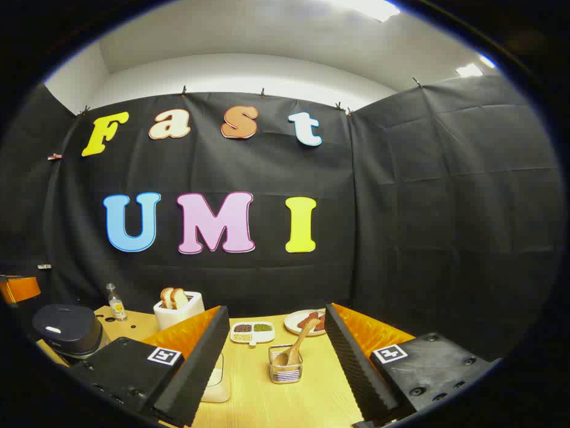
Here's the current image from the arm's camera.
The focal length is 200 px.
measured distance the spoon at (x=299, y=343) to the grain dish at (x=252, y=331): 0.29 m.
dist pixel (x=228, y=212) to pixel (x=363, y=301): 0.97 m.
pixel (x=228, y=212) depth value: 0.93 m.
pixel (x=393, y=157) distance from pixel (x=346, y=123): 0.49 m.
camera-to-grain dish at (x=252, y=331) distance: 0.60 m.
